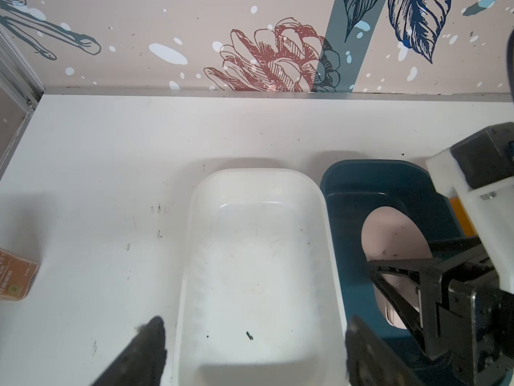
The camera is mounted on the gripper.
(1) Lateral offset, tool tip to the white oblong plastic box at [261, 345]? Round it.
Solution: right: 1 cm
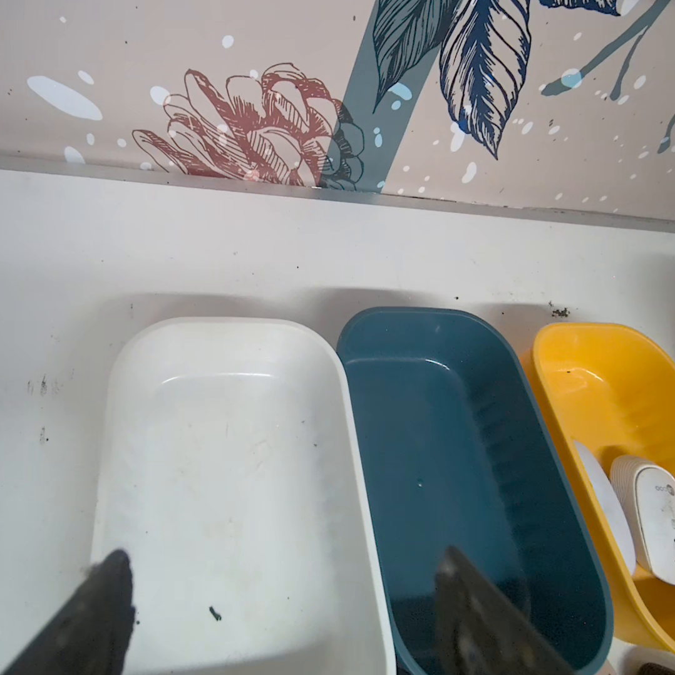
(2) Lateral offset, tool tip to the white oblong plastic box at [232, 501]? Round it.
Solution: left: 4 cm
